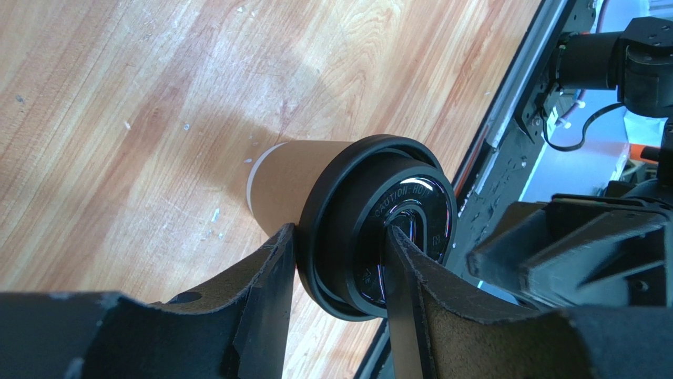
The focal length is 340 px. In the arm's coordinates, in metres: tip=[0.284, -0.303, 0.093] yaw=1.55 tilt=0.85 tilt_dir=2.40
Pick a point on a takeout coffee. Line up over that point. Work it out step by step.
Takeout coffee: pixel (294, 183)
Going straight down, the gripper lands at: (339, 236)
Error right in the picture ≈ -0.010 m
Error up in the picture ≈ 0.021 m
Picture right, in the arm's axes = (cos(yaw), sin(yaw)) = (cos(1.55), sin(1.55)) = (0.021, 1.000)
Picture up, in the arm's axes = (-sin(yaw), cos(yaw)) = (-1.000, 0.021)
Move = error right × picture right + error up × picture up = -0.010 × (0.021, 1.000) + 0.021 × (-1.000, 0.021) = (-0.021, -0.010) m
New position = tip + move = (0.284, -0.303) + (-0.021, -0.010) = (0.263, -0.313) m
Length of the move = √((-0.021)² + (-0.010)²) = 0.023 m
Already lined up (within 0.02 m)? 0.023 ≥ 0.02, so no
